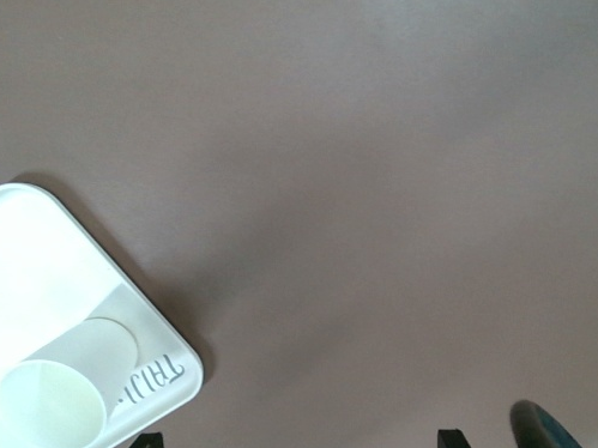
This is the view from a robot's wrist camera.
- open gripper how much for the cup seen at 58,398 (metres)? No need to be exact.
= 0.07
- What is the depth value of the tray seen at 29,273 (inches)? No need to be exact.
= 14
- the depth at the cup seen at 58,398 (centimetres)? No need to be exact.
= 35
